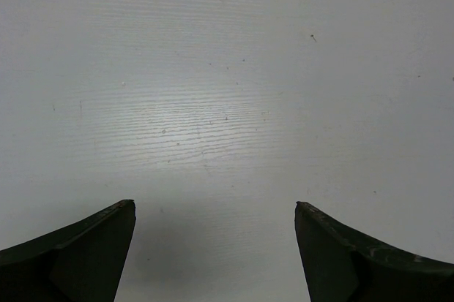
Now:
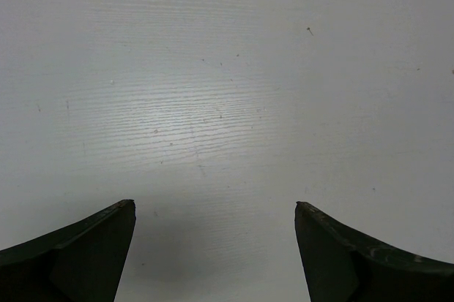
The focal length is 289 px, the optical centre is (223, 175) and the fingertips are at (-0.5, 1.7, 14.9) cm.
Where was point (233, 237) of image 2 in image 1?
[236, 236]
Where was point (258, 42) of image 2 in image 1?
[264, 47]
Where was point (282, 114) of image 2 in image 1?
[285, 117]
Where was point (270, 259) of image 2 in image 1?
[272, 259]
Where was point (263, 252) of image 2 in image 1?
[265, 252]
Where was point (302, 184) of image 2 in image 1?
[304, 186]
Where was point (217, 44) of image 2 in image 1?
[224, 49]
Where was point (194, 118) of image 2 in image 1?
[200, 120]
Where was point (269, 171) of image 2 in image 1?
[272, 172]
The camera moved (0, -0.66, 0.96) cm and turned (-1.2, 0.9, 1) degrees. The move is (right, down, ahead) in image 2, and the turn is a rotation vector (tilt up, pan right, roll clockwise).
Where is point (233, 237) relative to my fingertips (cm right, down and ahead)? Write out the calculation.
Match in image 1: (236, 236)
Lens distortion: small
Corrected for the turn = (236, 236) rotated by (1.2, -0.9, -1) degrees = (232, 229)
Shift in y = 229 − 237 = -8 px, too small to triangulate
Depth by eye ≈ 30.8 cm
Right of the camera = (x − centre x) × depth ÷ focal length = (233 − 223) × 30.8 ÷ 289 = 1.1 cm
Down from the camera = (y − centre y) × depth ÷ focal length = (237 − 175) × 30.8 ÷ 289 = 6.6 cm
Offset = (right, down, depth) − fingertips = (1.1, 6.6, 30.8) − (-0.5, 1.7, 14.9) = (1.6, 4.9, 15.9) cm
Between the fingers? no
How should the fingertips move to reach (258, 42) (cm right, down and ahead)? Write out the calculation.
Match in image 1: (264, 47)
Lens distortion: small
Corrected for the turn = (264, 47) rotated by (1.2, -0.9, -1) degrees = (257, 39)
Shift in y = 39 − 42 = -3 px, too small to triangulate
Depth by eye ≈ 30.2 cm
Right of the camera ≈ 3.7 cm
Down from the camera ≈ -14.1 cm
Offset = (right, down, depth) − fingertips = (3.7, -14.1, 30.2) − (-0.5, 1.7, 14.9) = (4.2, -15.8, 15.3) cm
Between the fingers? no
